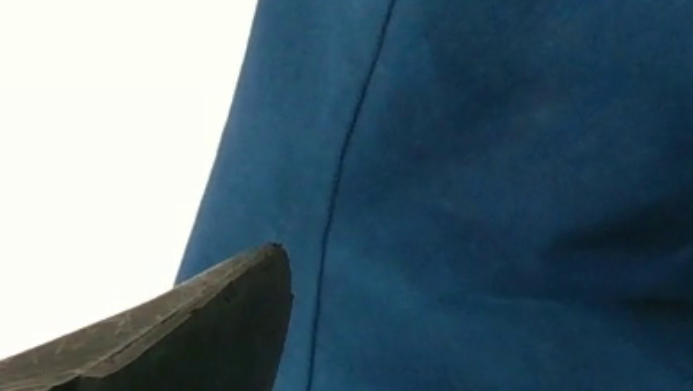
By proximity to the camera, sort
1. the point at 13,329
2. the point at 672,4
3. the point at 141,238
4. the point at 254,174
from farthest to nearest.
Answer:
the point at 13,329 → the point at 141,238 → the point at 254,174 → the point at 672,4

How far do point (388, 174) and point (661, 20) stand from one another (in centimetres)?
6.6

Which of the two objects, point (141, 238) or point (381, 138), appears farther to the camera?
point (141, 238)

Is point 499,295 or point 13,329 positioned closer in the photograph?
point 499,295

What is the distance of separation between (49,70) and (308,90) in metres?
0.11

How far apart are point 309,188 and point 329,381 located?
4.5 cm

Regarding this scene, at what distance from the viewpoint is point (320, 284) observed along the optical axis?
0.18 metres

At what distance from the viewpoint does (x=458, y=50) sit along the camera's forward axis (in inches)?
5.90

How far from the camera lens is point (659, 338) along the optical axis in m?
0.15

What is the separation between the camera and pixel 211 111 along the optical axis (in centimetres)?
21.7

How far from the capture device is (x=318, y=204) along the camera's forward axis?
180 millimetres

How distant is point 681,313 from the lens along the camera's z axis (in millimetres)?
145

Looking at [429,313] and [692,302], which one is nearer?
[692,302]

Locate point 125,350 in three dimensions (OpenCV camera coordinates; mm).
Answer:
(-24, 17, 98)

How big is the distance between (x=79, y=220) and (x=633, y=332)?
174 mm

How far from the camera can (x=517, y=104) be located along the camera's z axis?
0.487 feet

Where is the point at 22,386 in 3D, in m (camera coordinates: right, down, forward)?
(-0.031, 0.019, 0.087)

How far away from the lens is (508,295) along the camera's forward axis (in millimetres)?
162

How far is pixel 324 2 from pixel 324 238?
0.172ft

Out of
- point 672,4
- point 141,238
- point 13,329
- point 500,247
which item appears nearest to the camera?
point 672,4

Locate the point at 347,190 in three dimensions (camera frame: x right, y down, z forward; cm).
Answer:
(0.1, -0.1, 17.4)

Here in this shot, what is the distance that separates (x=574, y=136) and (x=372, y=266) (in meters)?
0.06

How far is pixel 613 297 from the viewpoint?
15.1 cm
